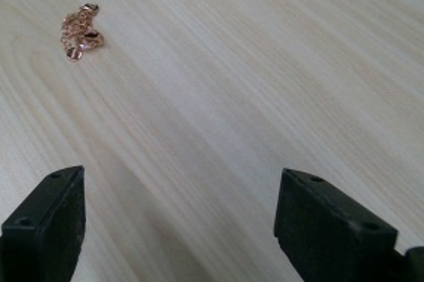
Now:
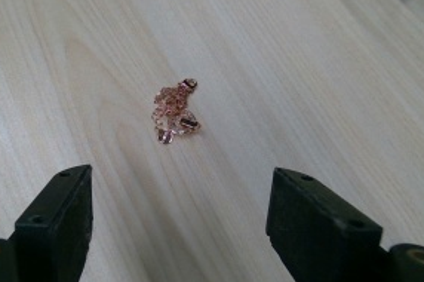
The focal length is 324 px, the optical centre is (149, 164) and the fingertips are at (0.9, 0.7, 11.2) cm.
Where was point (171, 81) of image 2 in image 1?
[74, 7]
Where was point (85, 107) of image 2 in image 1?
out of view
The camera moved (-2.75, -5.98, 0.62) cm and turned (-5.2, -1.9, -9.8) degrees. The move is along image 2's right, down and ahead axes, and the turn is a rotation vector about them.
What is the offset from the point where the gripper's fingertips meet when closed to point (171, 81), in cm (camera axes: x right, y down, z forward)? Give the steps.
Same point in image 1: (74, 7)
Lens distortion: small
Without the rotation = (74, 7) rotated by (5.2, 1.9, 9.8) degrees = (113, -40)
Parallax in y = -40 − 81 = -121 px
Pixels from centre = -40 − 164 = -204 px
Depth = (focal length × move down − pixels from centre × move ahead) / parallax = (324 × (-5.98) − (-204) × 0.62) / (-121) = (-1937.52 − (-126.48)) / (-121) = -1811.04 / (-121) = 15.0 cm
Right of the camera = (x − centre x) × depth / focal length = (171 − 149) × 15.0 / 324 = 1.0 cm
Down from the camera = (y − centre y) × depth / focal length = (81 − 164) × 15.0 / 324 = -3.8 cm
From the fingertips = (right, down, depth) − fingertips = (1.0, -3.8, 15.0) − (0.9, 0.7, 11.2) = (0.1, -4.5, 3.8) cm
Between the fingers? no
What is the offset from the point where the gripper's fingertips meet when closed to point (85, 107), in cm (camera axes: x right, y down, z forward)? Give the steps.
Same point in image 1: out of view, so can't triangulate
Depth ≈ 15.0 cm
Right of the camera = (x − centre x) × depth / focal length = (85 − 149) × 15.0 / 324 = -3.0 cm
Down from the camera = (y − centre y) × depth / focal length = (107 − 164) × 15.0 / 324 = -2.6 cm
From the fingertips = (right, down, depth) − fingertips = (-3.0, -2.6, 15.0) − (0.9, 0.7, 11.2) = (-3.9, -3.3, 3.8) cm
Between the fingers? no
